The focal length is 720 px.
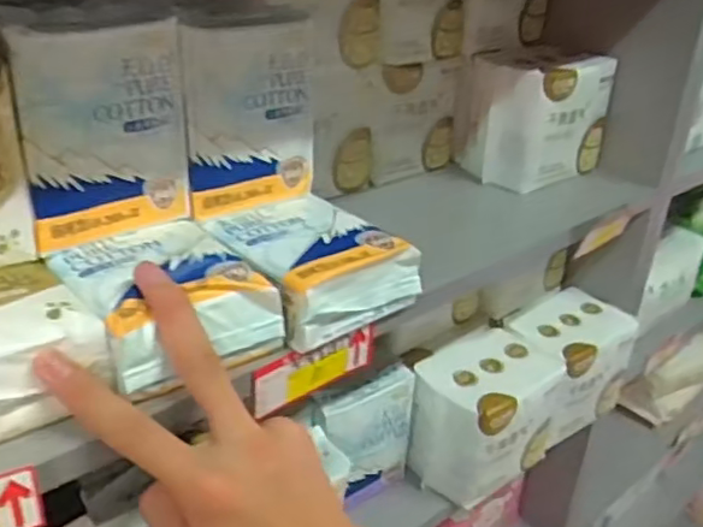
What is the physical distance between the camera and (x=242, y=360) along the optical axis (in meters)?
0.384

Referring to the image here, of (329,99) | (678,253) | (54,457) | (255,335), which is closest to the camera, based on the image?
(54,457)

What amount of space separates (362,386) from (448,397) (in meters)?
0.071

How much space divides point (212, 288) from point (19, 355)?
0.313ft

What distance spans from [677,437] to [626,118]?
0.652 m

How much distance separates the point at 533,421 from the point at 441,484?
0.097m

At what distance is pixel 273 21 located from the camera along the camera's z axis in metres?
0.441

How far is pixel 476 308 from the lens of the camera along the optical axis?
0.681 m

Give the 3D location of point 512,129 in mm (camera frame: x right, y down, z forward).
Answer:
(140, -117, 625)

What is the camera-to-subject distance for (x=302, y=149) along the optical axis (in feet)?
1.580

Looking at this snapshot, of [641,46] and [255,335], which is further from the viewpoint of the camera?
[641,46]

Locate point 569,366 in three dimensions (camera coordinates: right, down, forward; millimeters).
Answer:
(199, 94, 652)

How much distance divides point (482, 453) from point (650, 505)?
84.2 cm

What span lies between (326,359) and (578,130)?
1.180ft

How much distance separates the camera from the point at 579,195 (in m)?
0.692

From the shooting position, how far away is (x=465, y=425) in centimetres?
57.8

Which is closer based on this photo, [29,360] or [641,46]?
[29,360]

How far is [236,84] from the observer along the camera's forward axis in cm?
43.1

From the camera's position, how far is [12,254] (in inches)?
14.53

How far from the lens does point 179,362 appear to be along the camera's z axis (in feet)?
1.124

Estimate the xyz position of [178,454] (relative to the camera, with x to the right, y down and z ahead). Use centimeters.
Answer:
(-7.9, 8.7, 32.8)

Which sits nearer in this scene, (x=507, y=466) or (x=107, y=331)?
(x=107, y=331)

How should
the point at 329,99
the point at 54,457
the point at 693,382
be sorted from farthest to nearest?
the point at 693,382, the point at 329,99, the point at 54,457
